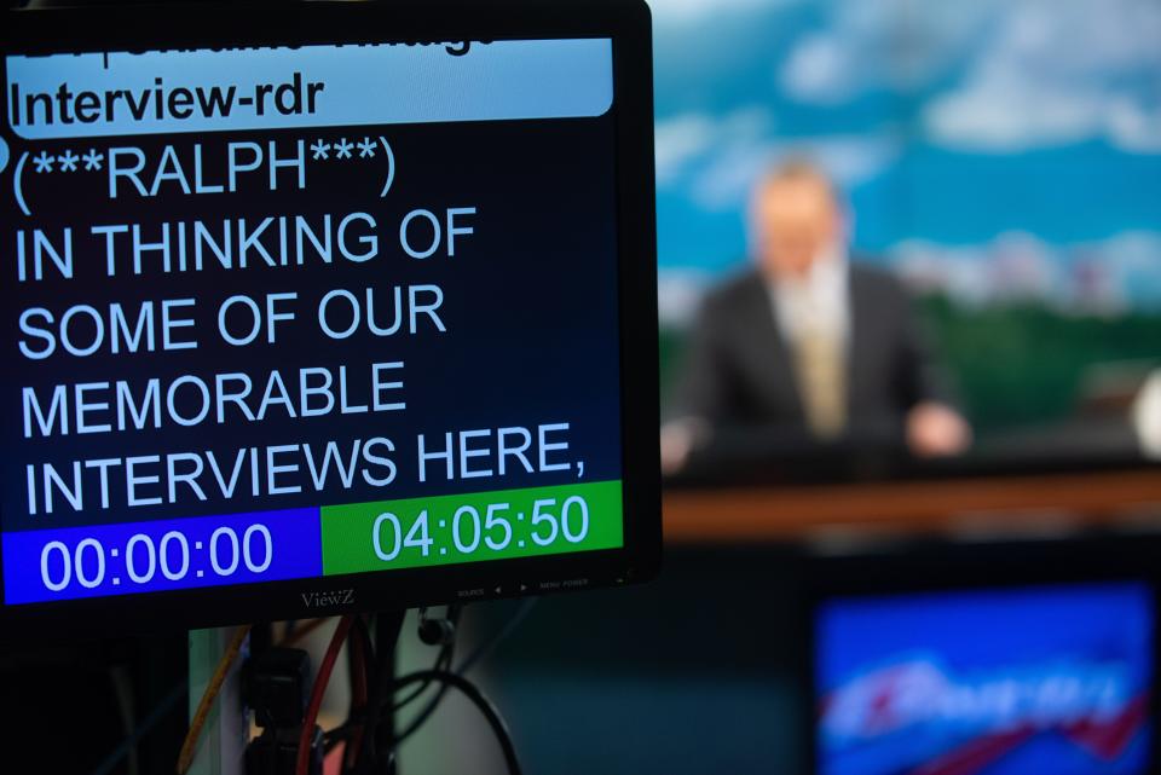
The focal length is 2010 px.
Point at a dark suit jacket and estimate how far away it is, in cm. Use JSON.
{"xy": [764, 362], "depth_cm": 422.7}
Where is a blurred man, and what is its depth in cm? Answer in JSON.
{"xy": [809, 339], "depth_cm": 427.1}
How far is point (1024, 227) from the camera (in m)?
5.298
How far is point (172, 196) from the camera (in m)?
1.732
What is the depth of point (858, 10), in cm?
520.0
